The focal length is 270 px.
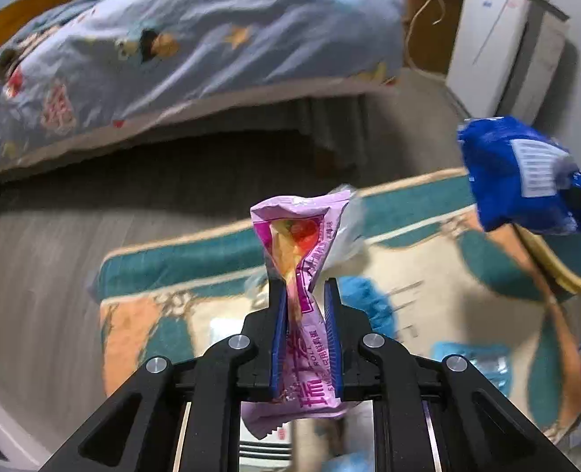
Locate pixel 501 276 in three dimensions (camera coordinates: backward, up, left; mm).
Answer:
(-242, -50, -241)

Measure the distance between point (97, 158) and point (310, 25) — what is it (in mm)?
872

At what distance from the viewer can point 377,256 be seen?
27.5 cm

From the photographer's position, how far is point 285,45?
35.2cm

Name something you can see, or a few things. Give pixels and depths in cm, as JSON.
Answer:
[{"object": "pink snack wrapper", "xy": [303, 240], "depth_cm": 12.0}]

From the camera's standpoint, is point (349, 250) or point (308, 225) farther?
point (349, 250)

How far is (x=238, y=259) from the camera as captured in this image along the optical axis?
0.273 meters

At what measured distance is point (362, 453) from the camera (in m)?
0.156

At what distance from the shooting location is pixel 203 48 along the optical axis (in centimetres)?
37.8

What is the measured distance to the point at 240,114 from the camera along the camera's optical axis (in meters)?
0.506

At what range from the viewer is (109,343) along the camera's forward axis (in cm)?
22.7

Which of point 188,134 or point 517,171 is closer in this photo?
point 517,171

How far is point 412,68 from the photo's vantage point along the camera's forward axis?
1120mm

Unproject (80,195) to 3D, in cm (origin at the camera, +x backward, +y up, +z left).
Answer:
(-69.1, 12.2, 69.0)

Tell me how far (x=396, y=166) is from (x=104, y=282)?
2.301ft

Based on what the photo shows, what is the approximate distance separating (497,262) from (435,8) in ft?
4.224

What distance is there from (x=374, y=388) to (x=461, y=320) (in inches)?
8.80

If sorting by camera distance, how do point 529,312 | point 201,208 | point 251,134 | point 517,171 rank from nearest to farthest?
point 517,171 → point 529,312 → point 201,208 → point 251,134
